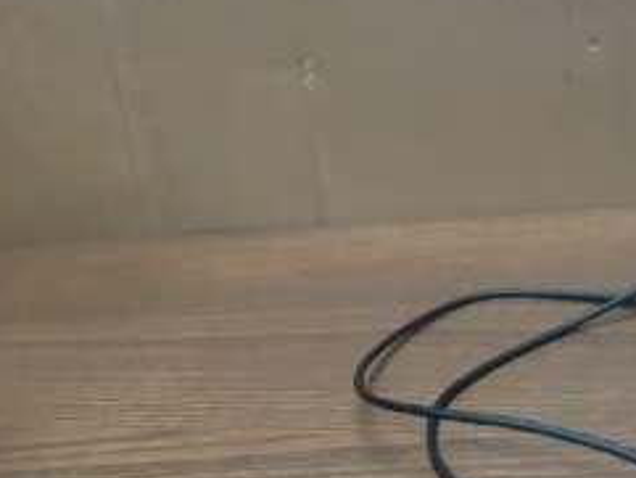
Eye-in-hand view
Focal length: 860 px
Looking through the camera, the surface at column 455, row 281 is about 54 centimeters away.
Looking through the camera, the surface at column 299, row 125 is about 63 centimeters away.
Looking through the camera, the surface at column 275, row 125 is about 64 centimeters away.
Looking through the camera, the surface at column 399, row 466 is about 39 centimeters away.
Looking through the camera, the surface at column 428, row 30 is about 59 centimeters away.
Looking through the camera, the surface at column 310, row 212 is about 66 centimeters away.
